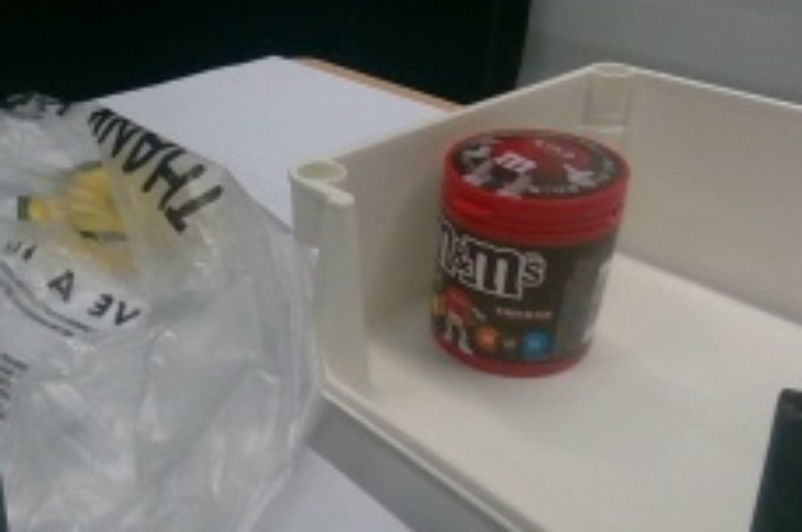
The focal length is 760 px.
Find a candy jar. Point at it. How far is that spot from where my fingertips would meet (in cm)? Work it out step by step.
Where the fingertips would meet: at (370, 414), depth ≈ 11.2 cm
Candy jar: at (523, 246), depth ≈ 25.5 cm
Ahead = object depth − fingertip depth = 25.5 − 11.2 = 14.3 cm
Right of the fingertips ≈ 6.3 cm
Down from the fingertips ≈ -4.8 cm
Total distance = √(ahead² + right² + down²) = √(14.3² + 6.3² + (-4.8)²) = 16.3 cm
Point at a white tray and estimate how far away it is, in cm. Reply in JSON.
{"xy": [695, 460], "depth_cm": 25.4}
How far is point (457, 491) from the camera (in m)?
0.22
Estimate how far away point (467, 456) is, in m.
0.26
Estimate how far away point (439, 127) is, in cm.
28.8
